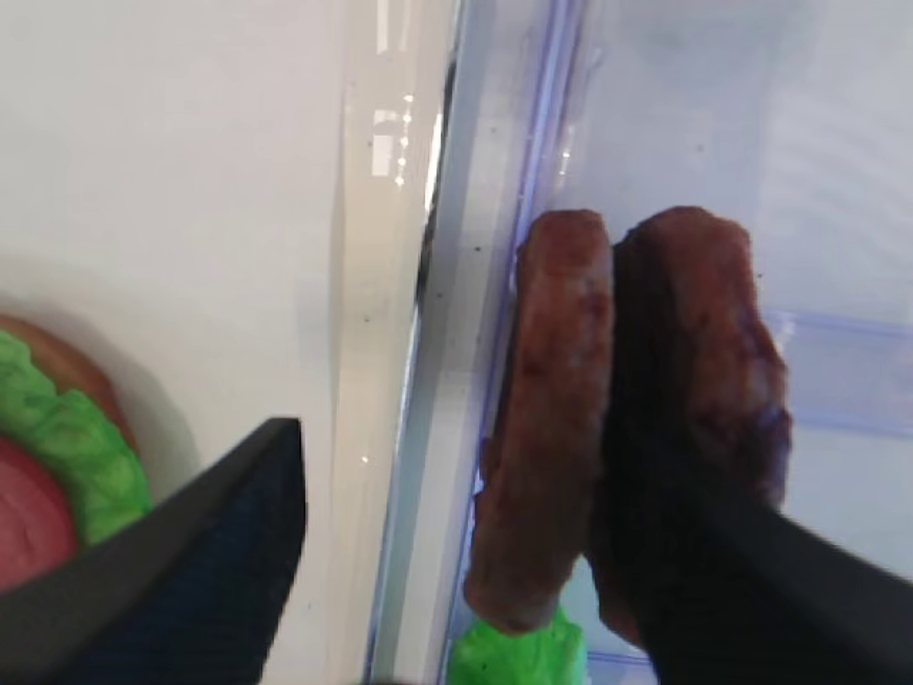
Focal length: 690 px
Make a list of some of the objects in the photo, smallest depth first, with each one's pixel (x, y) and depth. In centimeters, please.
brown sausage: [541, 465], 11.0 cm
brown sausage: [696, 360], 11.2 cm
clear plastic container: [791, 122], 18.3 cm
red tomato slice: [37, 531], 18.6 cm
clear plastic container: [170, 210], 18.8 cm
green lettuce: [104, 484], 19.0 cm
green lettuce: [555, 654], 19.4 cm

